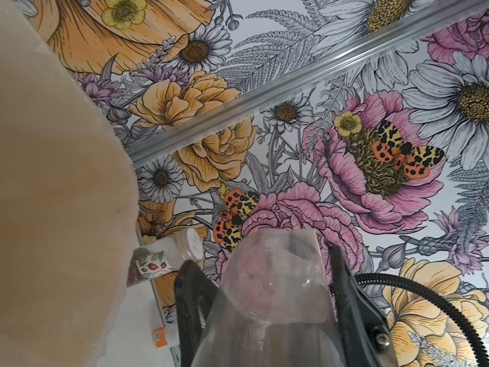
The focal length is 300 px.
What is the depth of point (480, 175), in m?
0.675
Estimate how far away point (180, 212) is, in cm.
79.6
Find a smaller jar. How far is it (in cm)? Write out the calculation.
Location: (156, 259)
Opposite edges: (155, 241), (168, 272)
Apparent size = √((168 - 155)² + (272 - 241)²) = 34 px
Real size ≈ 6.3 cm
Depth = focal length · real size / apparent size = 300 · 6.3 / 34 = 55.6 cm
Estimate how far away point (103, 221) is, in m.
0.234
